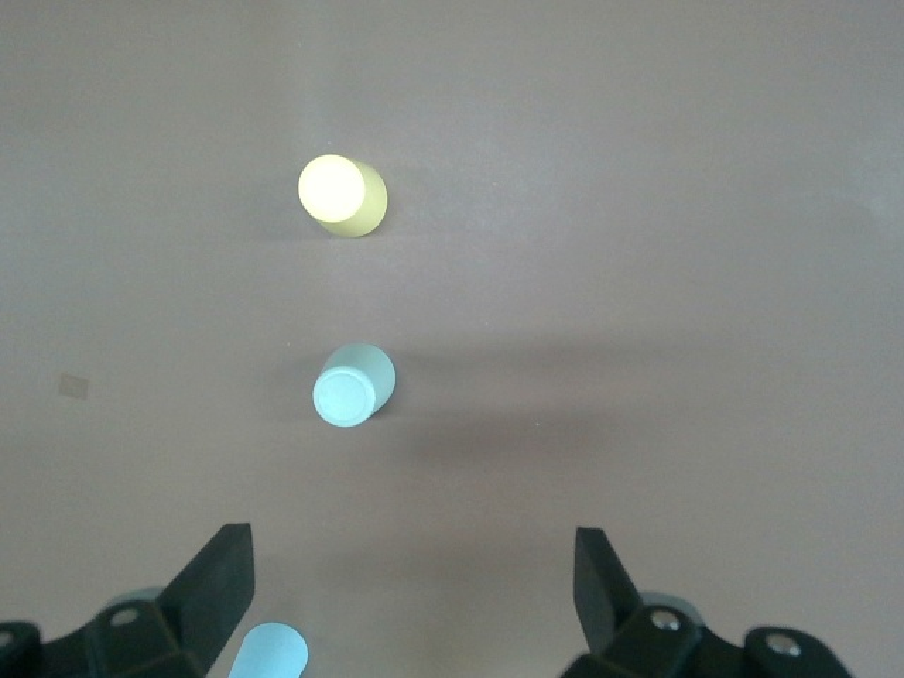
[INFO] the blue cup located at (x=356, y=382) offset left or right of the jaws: Left by 74 mm
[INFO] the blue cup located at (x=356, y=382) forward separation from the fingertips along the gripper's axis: 325 mm
